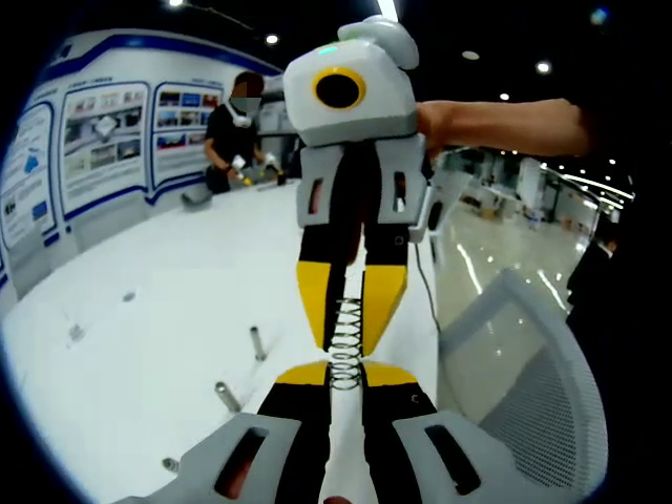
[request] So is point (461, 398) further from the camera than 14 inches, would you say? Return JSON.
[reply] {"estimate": false}
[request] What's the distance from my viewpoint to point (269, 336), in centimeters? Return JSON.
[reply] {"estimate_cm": 31}
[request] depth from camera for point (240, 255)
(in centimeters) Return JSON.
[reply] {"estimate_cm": 53}
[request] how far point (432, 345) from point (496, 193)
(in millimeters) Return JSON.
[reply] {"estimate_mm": 5639}
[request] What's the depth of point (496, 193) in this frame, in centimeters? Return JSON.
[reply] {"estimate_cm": 427}
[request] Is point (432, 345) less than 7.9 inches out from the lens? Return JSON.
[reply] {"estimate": false}
